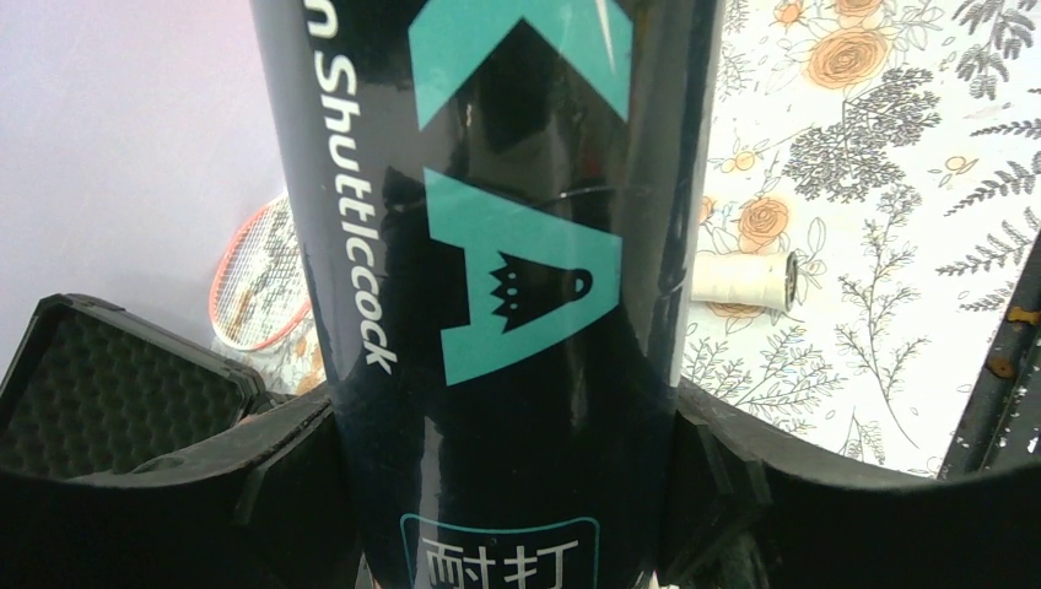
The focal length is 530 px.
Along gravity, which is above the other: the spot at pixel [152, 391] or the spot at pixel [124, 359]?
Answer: the spot at pixel [124, 359]
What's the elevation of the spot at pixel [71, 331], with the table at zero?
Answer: 16.2 centimeters
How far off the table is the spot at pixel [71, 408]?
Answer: 14.1 centimeters
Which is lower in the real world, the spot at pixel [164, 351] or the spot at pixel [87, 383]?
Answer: the spot at pixel [164, 351]
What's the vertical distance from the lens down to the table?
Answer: 29.9 centimeters
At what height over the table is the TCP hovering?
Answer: 18.0 centimeters
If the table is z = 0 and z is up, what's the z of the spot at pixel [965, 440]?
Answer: 0.0 centimeters
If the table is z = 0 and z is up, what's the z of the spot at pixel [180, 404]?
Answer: 8.5 centimeters
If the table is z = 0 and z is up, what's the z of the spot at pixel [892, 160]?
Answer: 0.0 centimeters
